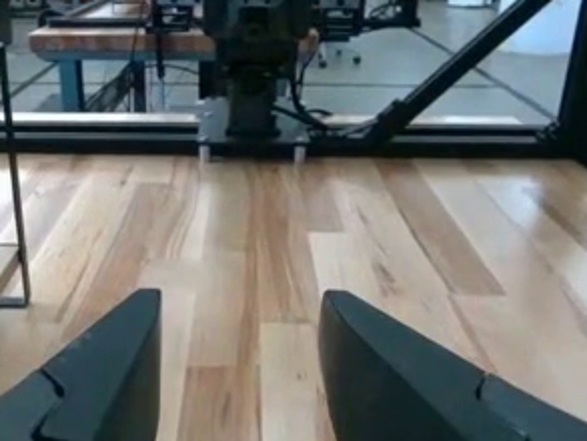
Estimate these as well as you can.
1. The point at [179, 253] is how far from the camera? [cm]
53
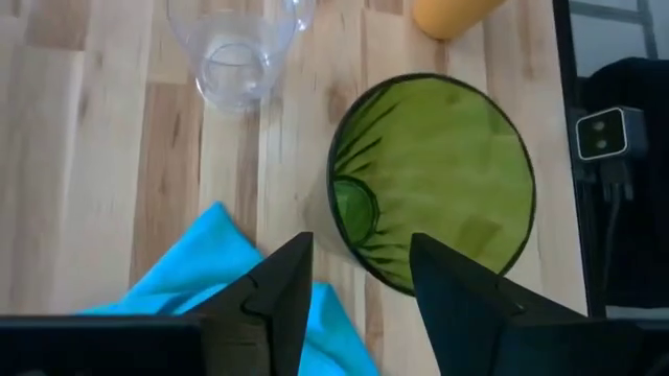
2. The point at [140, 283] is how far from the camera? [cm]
24
